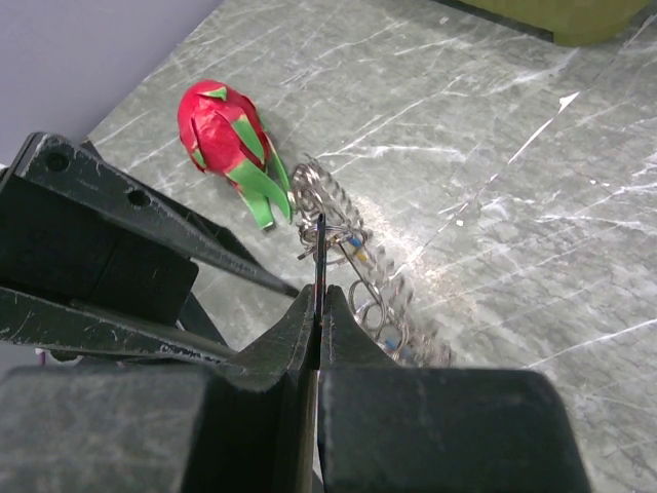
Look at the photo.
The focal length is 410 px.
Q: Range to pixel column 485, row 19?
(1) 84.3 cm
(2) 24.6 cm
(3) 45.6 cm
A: (3)
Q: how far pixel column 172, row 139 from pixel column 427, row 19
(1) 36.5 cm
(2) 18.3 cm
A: (1)
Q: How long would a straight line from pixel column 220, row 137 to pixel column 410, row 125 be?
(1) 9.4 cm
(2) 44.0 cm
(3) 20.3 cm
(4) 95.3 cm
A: (3)
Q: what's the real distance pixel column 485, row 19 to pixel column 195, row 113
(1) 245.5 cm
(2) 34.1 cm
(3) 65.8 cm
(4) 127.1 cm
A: (2)
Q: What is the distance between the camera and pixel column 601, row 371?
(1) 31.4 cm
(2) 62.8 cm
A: (1)
